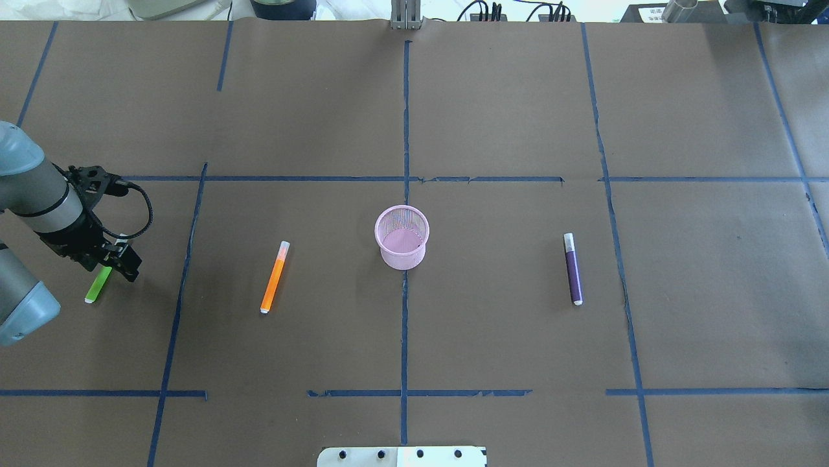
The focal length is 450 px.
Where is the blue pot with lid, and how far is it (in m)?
(273, 10), 1.096 m
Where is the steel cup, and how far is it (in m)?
(673, 12), 1.080 m
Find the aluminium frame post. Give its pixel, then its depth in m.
(405, 14), 0.989 m
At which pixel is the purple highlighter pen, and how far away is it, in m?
(574, 275), 0.824 m
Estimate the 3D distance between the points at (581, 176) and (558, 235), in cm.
13.8
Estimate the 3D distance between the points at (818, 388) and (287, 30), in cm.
123.9
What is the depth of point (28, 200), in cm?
58.9
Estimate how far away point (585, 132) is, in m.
0.94
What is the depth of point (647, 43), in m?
1.02
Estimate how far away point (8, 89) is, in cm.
97.0
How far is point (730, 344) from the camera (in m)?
0.79
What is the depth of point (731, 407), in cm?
75.4
